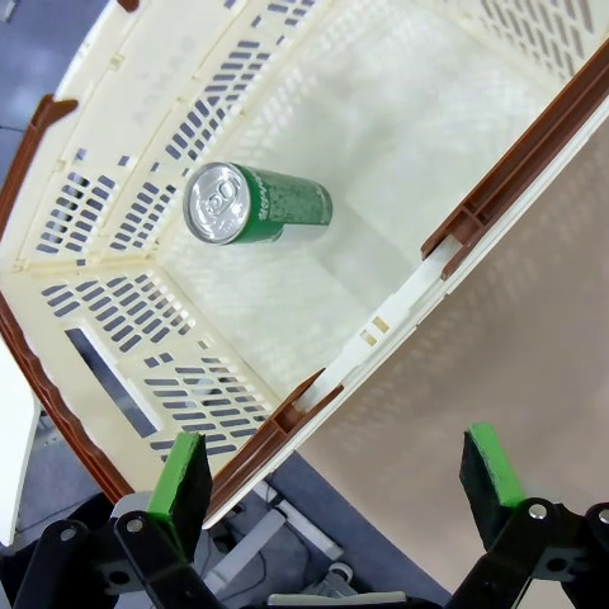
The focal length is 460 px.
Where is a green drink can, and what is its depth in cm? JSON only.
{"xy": [237, 203], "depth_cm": 26.5}
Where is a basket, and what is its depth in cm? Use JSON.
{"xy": [434, 113], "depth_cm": 33.8}
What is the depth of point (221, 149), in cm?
40.4
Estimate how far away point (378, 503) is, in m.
0.407
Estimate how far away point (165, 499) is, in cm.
10.1
